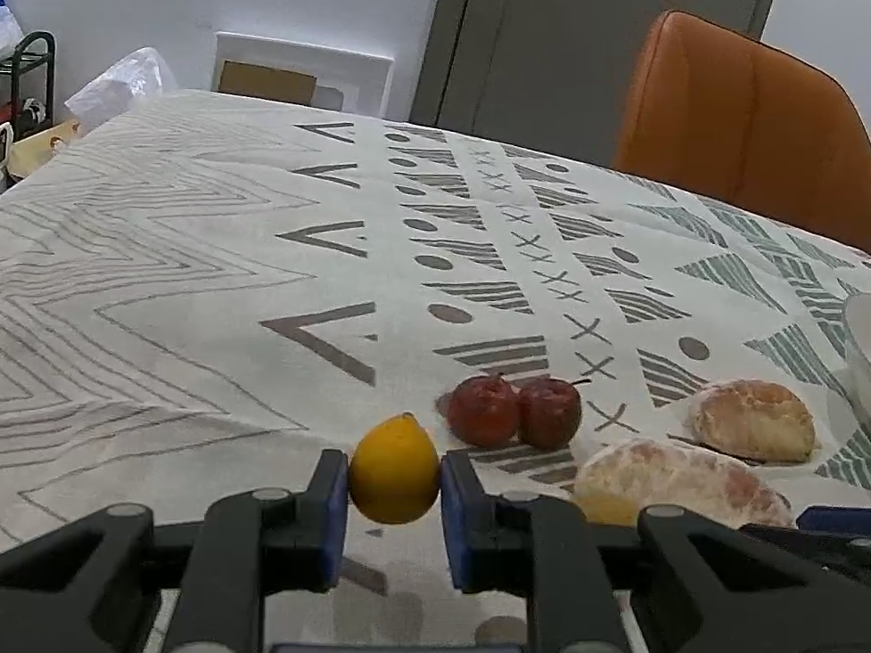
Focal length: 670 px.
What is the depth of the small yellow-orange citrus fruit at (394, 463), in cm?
15.8
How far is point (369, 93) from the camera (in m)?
1.642
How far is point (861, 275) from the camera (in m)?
0.477
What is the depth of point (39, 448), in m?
0.174
